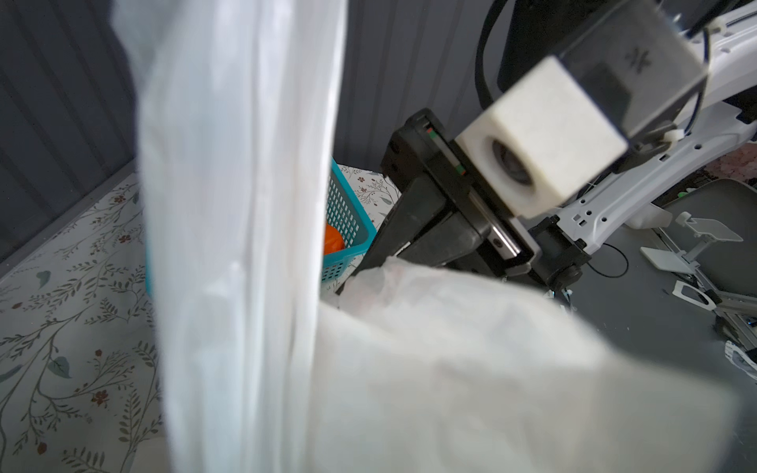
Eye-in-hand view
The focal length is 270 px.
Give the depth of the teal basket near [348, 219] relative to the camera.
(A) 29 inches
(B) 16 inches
(B) 16 inches
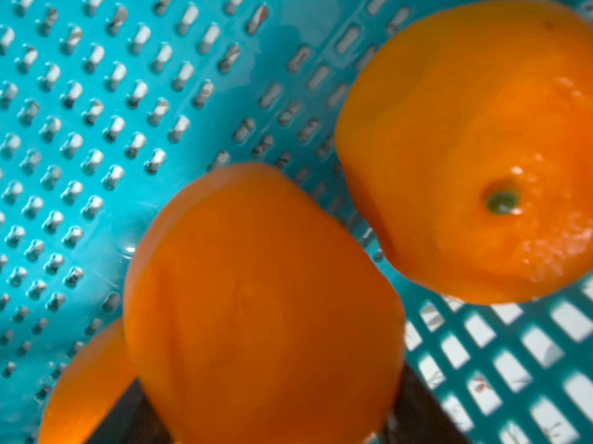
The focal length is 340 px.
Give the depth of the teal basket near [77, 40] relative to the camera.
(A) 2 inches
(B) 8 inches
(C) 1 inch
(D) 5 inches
(D) 5 inches
